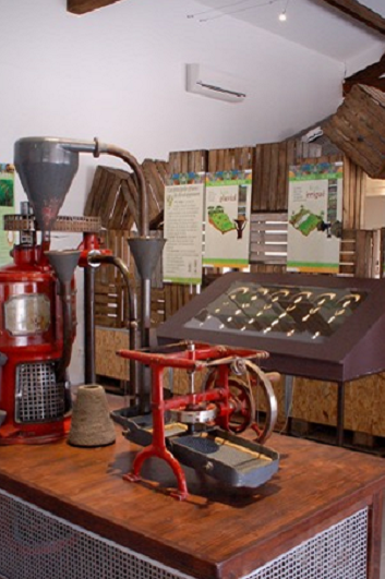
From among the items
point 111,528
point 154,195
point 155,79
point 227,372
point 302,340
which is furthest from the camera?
point 155,79

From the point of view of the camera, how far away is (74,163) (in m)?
2.30

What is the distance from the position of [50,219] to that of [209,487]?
1.06 meters

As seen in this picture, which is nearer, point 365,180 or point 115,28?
point 365,180

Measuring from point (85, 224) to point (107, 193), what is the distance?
4.20 m

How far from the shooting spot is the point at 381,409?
4717 mm

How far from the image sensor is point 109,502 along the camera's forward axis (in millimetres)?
1758

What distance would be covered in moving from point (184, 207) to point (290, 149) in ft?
3.61

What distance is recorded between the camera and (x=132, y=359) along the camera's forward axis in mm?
2029

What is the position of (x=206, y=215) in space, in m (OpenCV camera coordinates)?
(0.12, -0.61, 5.66)

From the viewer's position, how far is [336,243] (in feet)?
16.1

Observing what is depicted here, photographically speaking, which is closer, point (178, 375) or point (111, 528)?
point (111, 528)

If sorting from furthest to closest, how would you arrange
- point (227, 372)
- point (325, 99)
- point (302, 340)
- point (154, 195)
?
point (325, 99) → point (154, 195) → point (302, 340) → point (227, 372)

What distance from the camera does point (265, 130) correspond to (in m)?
9.20

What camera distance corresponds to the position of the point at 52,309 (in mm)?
2339

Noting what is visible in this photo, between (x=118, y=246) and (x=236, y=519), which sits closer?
(x=236, y=519)

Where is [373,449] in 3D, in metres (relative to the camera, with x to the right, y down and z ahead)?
(1.29, 1.14, 4.76)

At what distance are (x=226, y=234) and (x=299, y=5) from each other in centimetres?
453

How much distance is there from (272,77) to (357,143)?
468 cm

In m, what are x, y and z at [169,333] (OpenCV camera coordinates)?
(-0.16, 0.30, 4.72)

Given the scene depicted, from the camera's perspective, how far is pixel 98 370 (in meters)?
6.64

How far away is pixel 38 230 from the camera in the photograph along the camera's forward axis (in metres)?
2.36

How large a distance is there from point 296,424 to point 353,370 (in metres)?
1.55
